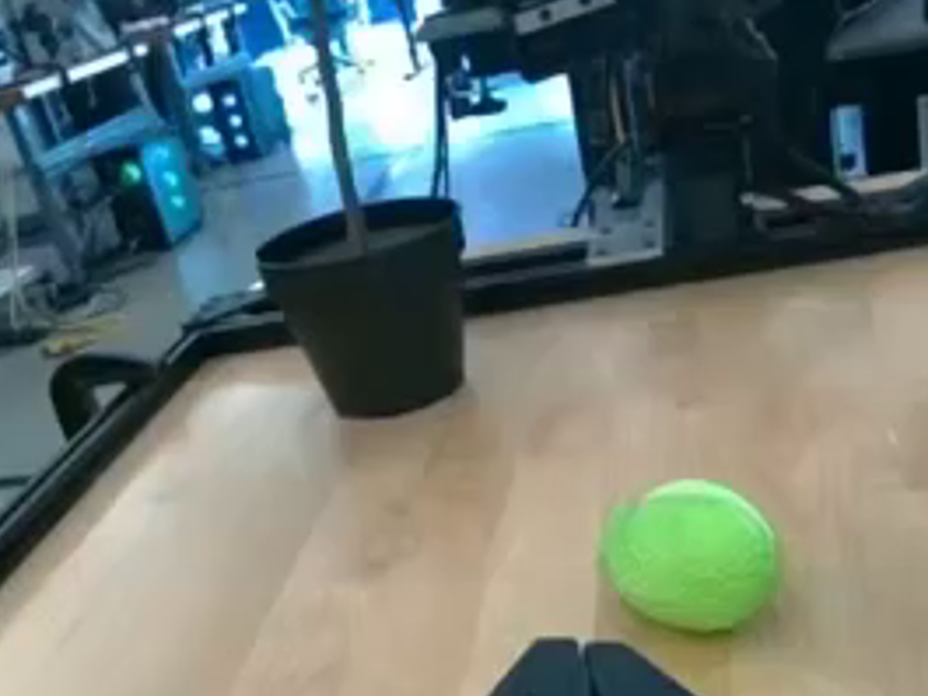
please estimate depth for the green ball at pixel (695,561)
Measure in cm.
about 39.2 centimetres
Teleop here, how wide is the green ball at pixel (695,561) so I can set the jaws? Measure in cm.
about 5.8 centimetres
